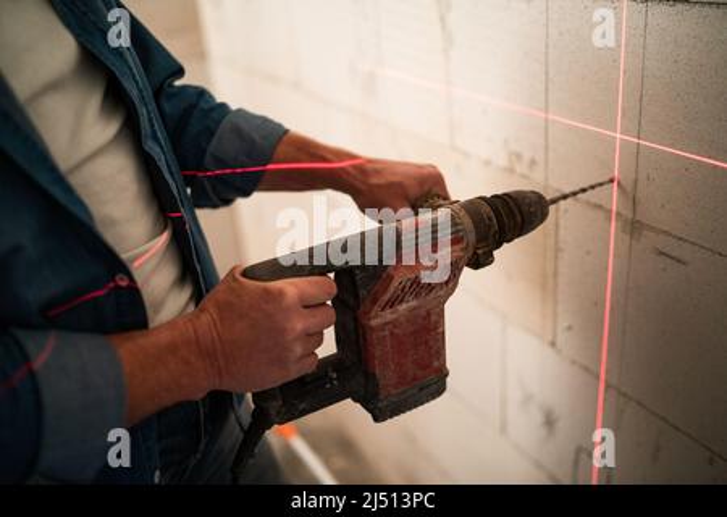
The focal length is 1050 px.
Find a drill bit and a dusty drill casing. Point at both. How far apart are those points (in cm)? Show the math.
Drill bit: at (579, 191), depth ≈ 138.6 cm
Dusty drill casing: at (391, 311), depth ≈ 126.9 cm
Offset in the image plane ≈ 29.3 cm
Depth offset = 138.6 − 126.9 = 11.7 cm
Total distance = √(offset in the image plane² + depth offset²) = √(29.3² + 11.7²) = 31.5 cm
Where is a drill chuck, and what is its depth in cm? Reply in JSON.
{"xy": [500, 220], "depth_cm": 127.9}
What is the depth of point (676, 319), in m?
1.338
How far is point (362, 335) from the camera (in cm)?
128.5
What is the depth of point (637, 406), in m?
1.466
